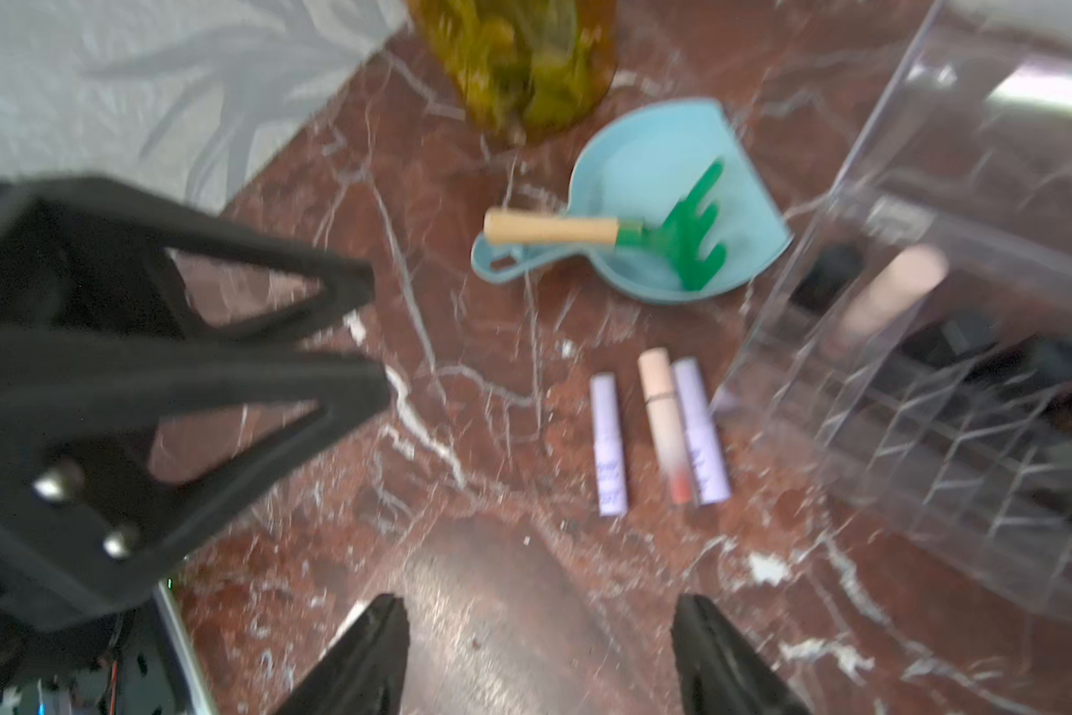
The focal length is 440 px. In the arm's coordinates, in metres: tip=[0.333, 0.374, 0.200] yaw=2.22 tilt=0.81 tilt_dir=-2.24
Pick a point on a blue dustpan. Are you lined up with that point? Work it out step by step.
Blue dustpan: at (642, 162)
Spot straight below the gripper: (620, 550)
Gap right in the image ≈ 0.029 m
Gap up in the image ≈ 0.259 m
Image right, in the arm's axes = (cos(yaw), sin(yaw)) = (cos(2.22), sin(2.22)) = (-0.605, 0.797)
Image up, in the arm's axes = (-sin(yaw), cos(yaw)) = (-0.797, -0.605)
Move = gap right * image right + gap up * image up = 0.029 * (-0.605, 0.797) + 0.259 * (-0.797, -0.605) = (-0.224, -0.134) m
New position = tip + move = (0.333, 0.374) + (-0.224, -0.134) = (0.109, 0.240) m
Length of the move = sqrt((-0.224)^2 + (-0.134)^2) = 0.261 m
Lined up (within 0.02 m)? 0.261 >= 0.02, so no
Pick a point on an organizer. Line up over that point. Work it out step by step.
Organizer: at (1012, 162)
Spot straight below the gripper: (620, 550)
Gap right in the image ≈ 0.252 m
Gap up in the image ≈ 0.216 m
Image right, in the arm's axes = (cos(yaw), sin(yaw)) = (cos(2.22), sin(2.22)) = (-0.605, 0.797)
Image up, in the arm's axes = (-sin(yaw), cos(yaw)) = (-0.797, -0.605)
Move = gap right * image right + gap up * image up = 0.252 * (-0.605, 0.797) + 0.216 * (-0.797, -0.605) = (-0.325, 0.070) m
New position = tip + move = (0.333, 0.374) + (-0.325, 0.070) = (0.008, 0.444) m
Length of the move = sqrt((-0.325)^2 + 0.070^2) = 0.332 m
Already lined up (within 0.02 m)? 0.332 >= 0.02, so no
